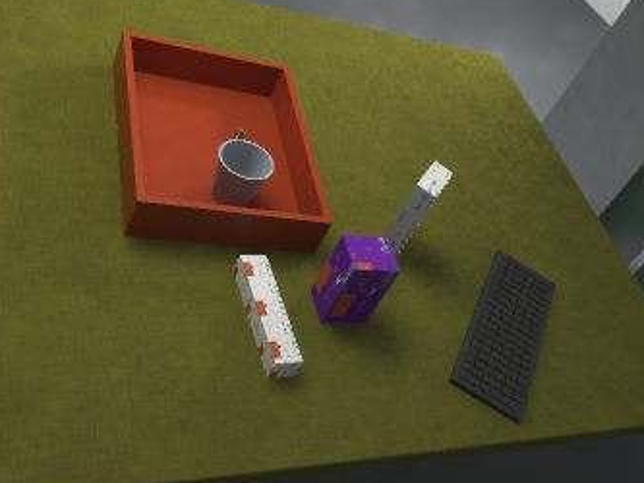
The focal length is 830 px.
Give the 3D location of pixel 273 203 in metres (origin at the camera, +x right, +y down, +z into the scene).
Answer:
(-0.080, -0.064, 1.422)

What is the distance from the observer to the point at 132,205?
1.233 meters

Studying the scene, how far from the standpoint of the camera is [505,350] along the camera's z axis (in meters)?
1.376

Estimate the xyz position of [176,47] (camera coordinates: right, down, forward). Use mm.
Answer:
(-252, -341, 1490)

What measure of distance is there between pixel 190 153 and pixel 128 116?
0.132 metres

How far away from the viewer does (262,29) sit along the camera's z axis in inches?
69.83

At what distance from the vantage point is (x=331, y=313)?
127.3cm

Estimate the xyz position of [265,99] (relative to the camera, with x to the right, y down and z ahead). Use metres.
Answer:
(-0.107, -0.272, 1.609)

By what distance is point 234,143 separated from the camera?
1.362 m

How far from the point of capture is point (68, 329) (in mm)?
1124

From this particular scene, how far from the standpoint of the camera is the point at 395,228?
4.576 feet

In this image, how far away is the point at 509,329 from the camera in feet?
4.649

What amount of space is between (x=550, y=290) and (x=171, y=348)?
2.393 feet

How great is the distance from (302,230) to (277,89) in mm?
376

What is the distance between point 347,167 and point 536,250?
0.416m

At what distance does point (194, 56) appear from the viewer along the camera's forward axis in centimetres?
151.3
